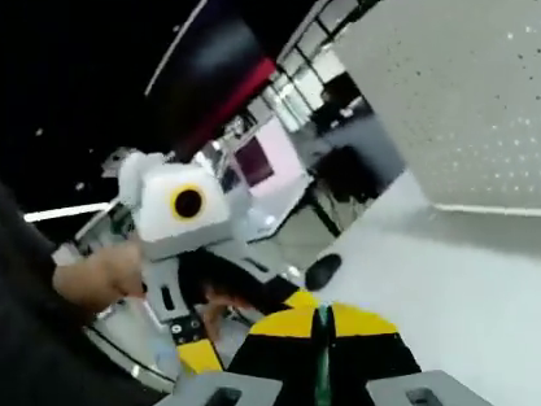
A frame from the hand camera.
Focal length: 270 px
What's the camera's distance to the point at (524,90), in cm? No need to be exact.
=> Close to 18 cm.
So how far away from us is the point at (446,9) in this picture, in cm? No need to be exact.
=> About 20 cm.
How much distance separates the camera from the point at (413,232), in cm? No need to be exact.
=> Roughly 47 cm from the viewpoint.
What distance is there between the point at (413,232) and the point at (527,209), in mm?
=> ~227 mm
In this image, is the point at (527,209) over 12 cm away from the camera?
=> Yep.
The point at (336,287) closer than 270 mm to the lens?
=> Nope.
